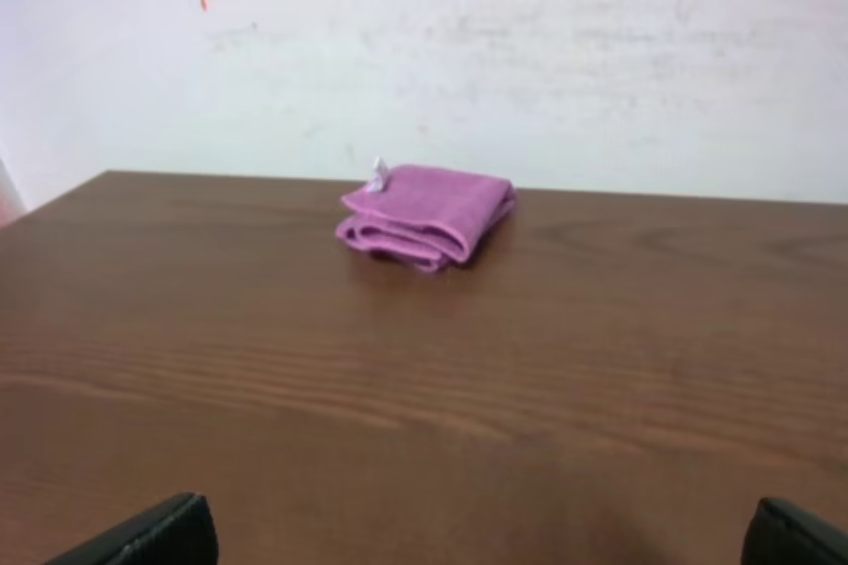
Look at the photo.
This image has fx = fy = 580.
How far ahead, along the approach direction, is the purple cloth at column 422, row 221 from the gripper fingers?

Roughly 36.9 cm.

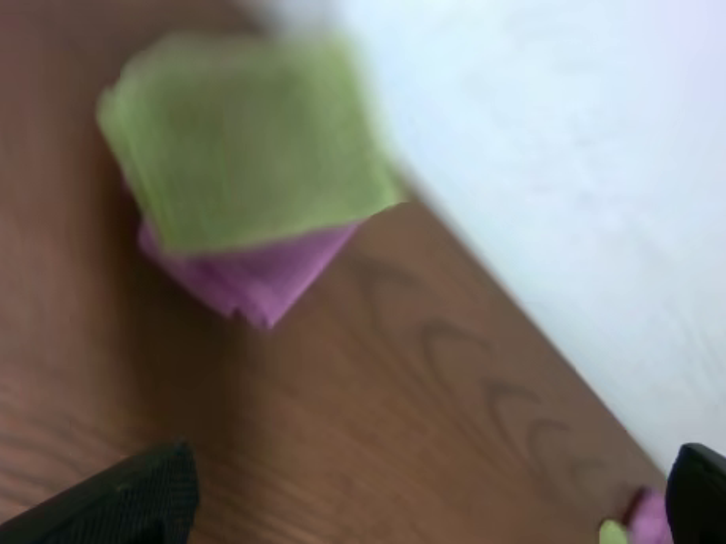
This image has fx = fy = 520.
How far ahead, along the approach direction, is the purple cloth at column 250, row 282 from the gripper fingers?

Roughly 20.7 cm.

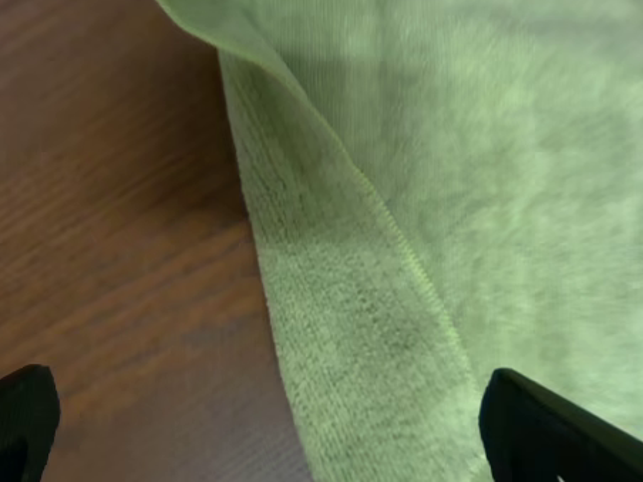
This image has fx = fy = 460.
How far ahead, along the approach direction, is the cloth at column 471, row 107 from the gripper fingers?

Roughly 16.0 cm.

